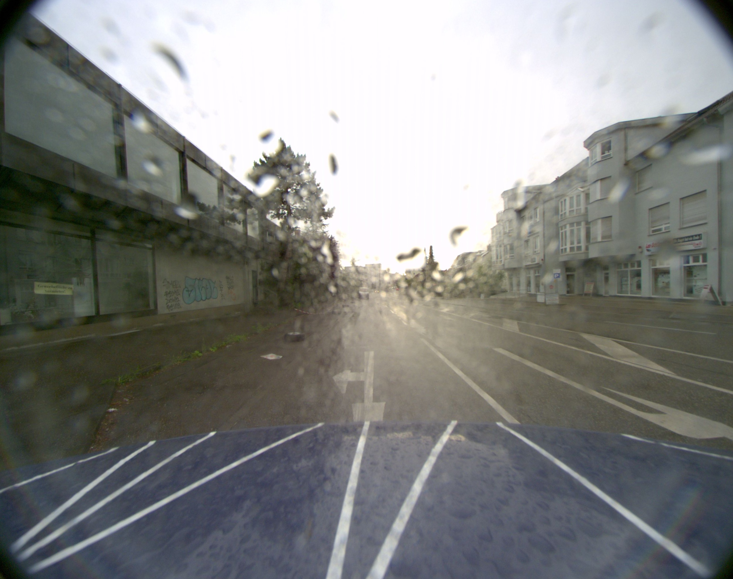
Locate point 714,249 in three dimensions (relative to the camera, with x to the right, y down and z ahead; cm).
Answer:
(1739, -213, 1290)

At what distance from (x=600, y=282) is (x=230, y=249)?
90.5 feet

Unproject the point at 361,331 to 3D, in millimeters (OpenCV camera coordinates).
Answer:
(-272, 1591, 10433)

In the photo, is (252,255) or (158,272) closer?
(158,272)

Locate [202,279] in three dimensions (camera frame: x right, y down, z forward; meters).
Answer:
(-8.25, -0.65, 12.83)

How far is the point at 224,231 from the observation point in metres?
12.4

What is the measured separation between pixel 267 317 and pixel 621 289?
27.0 m

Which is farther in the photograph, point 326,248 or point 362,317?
point 326,248

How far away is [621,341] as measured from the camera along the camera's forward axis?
714 centimetres

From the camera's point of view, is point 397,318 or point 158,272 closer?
point 158,272

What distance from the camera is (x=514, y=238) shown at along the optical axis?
29345 mm

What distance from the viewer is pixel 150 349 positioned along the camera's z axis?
6.92 metres

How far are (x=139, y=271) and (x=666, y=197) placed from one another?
2844 centimetres

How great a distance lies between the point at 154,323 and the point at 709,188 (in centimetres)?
2652

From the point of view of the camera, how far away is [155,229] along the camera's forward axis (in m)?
8.68

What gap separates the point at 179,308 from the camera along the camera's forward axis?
1122cm

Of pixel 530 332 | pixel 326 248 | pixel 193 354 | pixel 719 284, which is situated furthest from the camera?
pixel 326 248

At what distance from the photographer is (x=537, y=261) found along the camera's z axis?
25034mm

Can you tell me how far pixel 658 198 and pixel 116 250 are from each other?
28.7 metres

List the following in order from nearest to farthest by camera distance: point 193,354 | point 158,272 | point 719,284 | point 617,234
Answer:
1. point 193,354
2. point 158,272
3. point 719,284
4. point 617,234

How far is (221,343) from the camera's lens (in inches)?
307

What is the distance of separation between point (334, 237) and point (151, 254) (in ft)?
69.7

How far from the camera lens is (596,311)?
13626 mm
